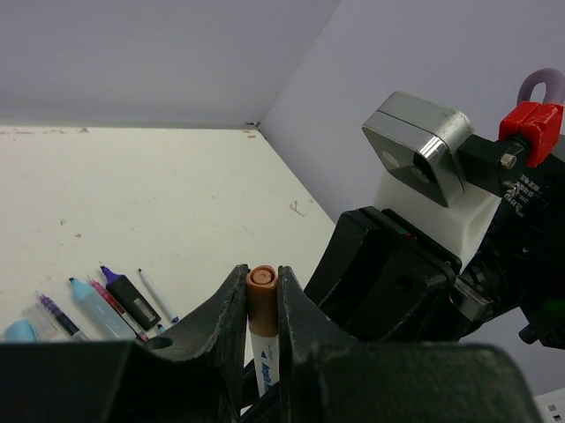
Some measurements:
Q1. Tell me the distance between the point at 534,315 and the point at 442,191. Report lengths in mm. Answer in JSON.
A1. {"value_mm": 146}

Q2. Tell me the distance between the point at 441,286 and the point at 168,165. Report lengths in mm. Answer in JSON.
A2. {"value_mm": 578}

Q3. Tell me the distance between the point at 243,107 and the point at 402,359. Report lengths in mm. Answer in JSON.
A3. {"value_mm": 887}

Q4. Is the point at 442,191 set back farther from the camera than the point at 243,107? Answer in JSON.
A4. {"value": false}

